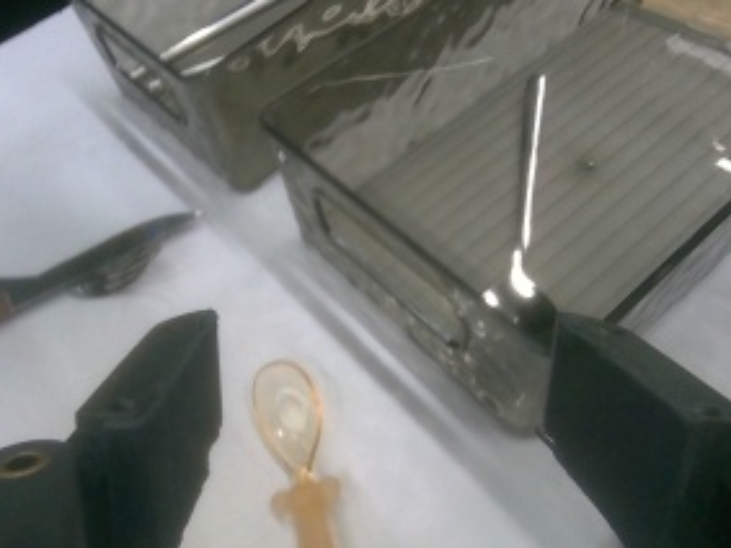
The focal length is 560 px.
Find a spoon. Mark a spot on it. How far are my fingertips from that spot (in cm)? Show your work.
Where the fingertips would meet: at (377, 343), depth ≈ 11.2 cm
Spoon: at (285, 394), depth ≈ 24.4 cm
Forward = object depth − fingertip depth = 24.4 − 11.2 = 13.2 cm
Right of the fingertips ≈ -2.9 cm
Down from the fingertips ≈ 3.0 cm
Total distance = √(forward² + right² + down²) = √(13.2² + (-2.9)² + 3.0²) = 13.8 cm
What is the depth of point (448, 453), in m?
0.22
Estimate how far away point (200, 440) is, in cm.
8.5
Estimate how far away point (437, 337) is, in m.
0.21
